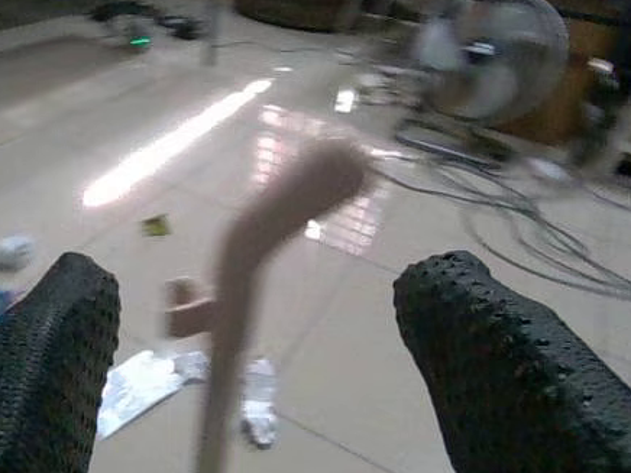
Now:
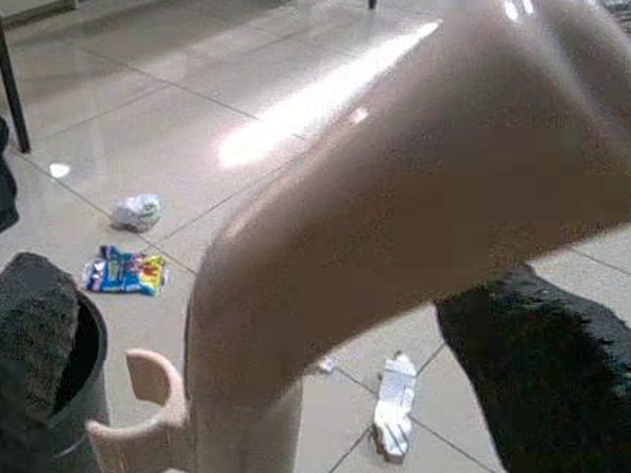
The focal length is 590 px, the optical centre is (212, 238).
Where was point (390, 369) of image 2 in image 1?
[252, 372]
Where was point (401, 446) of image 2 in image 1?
[269, 435]
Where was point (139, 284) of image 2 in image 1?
hidden
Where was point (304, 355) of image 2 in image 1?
moved
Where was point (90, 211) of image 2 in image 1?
out of view
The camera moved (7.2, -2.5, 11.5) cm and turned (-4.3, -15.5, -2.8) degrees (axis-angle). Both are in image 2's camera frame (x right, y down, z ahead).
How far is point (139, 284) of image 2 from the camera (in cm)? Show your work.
In image 1: hidden, so can't triangulate
Estimated depth ~ 104.1 cm
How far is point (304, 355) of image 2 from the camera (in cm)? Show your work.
In image 1: it moved, so can't triangulate
Estimated depth ~ 7.0 cm
